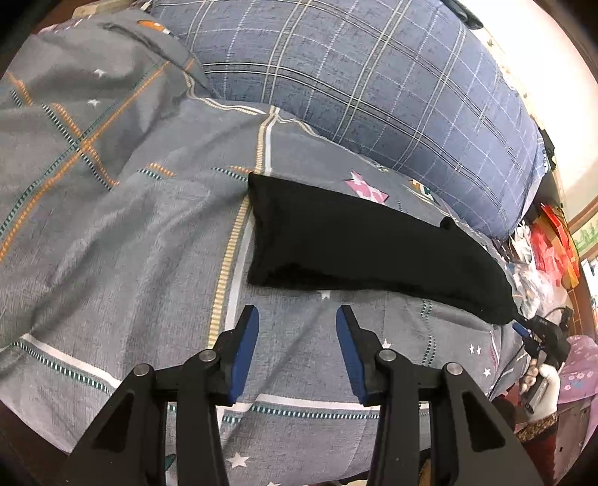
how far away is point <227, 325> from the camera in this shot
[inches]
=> About 5.8 in
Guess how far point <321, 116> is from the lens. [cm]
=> About 36.3 cm
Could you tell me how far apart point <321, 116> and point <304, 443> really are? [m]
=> About 0.453 m
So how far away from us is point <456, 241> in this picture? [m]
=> About 0.270 m
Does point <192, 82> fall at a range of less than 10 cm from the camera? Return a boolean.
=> False
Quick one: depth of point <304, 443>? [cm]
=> About 12.6 cm
